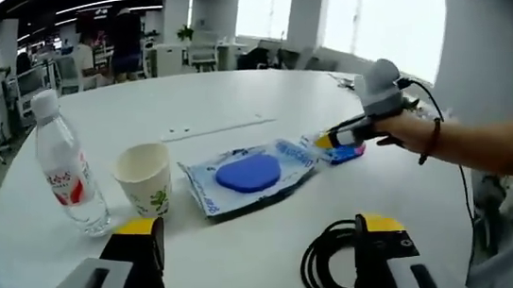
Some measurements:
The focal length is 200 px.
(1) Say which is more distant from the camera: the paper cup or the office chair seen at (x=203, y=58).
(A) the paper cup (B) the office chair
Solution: B
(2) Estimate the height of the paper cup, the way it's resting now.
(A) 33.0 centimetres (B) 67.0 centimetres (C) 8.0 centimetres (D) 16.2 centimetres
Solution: C
